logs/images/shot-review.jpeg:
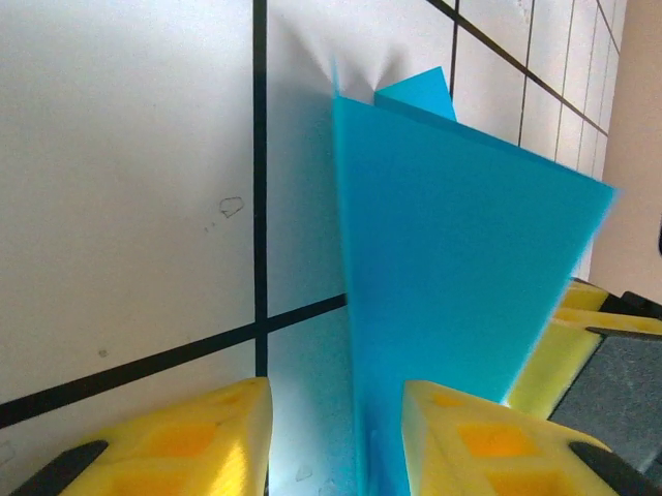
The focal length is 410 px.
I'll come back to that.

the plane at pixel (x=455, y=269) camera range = 11.1cm
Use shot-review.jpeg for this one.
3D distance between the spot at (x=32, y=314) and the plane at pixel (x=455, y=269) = 9.4cm
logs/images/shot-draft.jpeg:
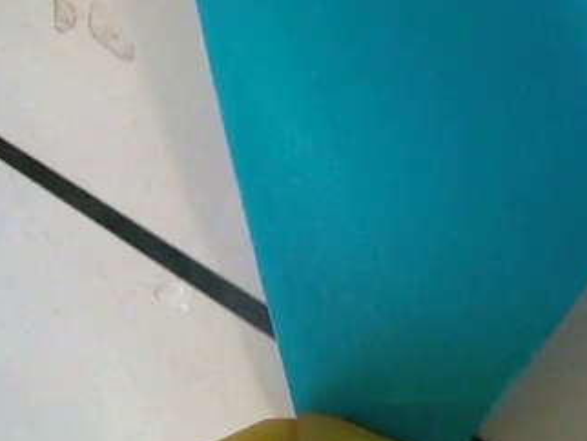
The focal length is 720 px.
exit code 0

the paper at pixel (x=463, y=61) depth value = 7.5cm
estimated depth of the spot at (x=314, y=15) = 8.4cm
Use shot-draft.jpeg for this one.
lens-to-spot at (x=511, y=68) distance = 7.2cm
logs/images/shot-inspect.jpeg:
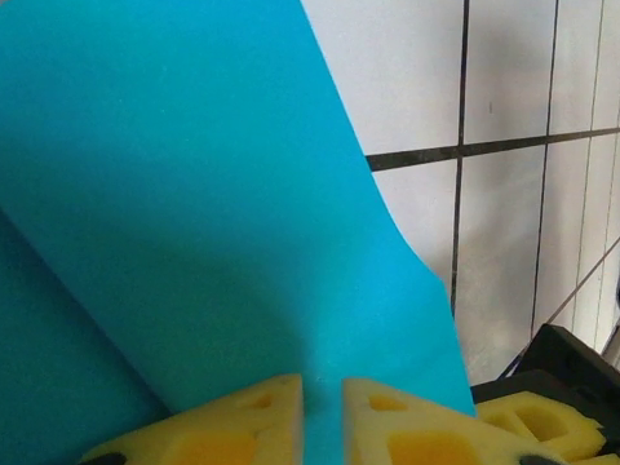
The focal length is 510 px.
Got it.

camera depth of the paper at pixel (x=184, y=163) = 7.0cm
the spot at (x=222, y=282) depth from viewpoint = 7.7cm
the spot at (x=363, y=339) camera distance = 9.9cm
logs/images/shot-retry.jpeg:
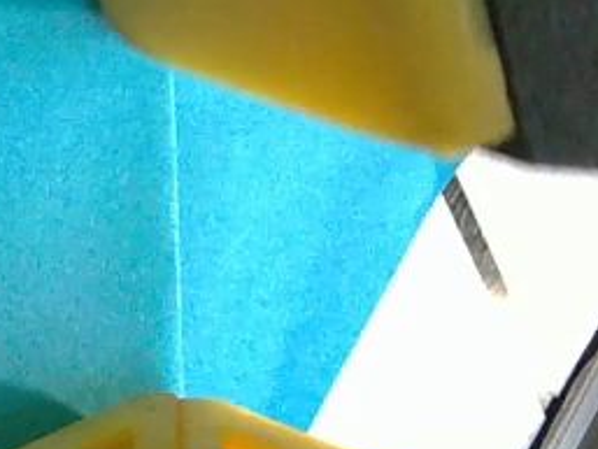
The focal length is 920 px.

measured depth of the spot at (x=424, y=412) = 13.0cm
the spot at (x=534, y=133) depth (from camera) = 6.6cm
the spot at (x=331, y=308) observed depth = 11.4cm
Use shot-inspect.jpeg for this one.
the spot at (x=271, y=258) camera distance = 8.2cm
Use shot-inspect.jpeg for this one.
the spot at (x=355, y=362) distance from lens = 9.8cm
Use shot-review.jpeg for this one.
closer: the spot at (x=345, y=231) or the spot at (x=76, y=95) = The spot at (x=76, y=95)
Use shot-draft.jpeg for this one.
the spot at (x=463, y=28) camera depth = 7.5cm
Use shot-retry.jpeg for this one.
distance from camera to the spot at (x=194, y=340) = 9.9cm
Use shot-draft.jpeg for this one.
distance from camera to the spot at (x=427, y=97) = 7.8cm
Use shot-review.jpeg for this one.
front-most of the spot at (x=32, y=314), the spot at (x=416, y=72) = The spot at (x=32, y=314)
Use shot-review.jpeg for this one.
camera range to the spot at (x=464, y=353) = 11.6cm
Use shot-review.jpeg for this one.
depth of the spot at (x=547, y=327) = 12.1cm
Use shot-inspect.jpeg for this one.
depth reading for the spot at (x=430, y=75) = 13.6cm
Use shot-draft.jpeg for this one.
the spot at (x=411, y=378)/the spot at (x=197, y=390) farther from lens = The spot at (x=197, y=390)
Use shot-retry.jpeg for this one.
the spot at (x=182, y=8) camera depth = 7.5cm
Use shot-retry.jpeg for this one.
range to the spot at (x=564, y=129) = 6.5cm
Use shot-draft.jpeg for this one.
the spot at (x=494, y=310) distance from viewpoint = 7.8cm
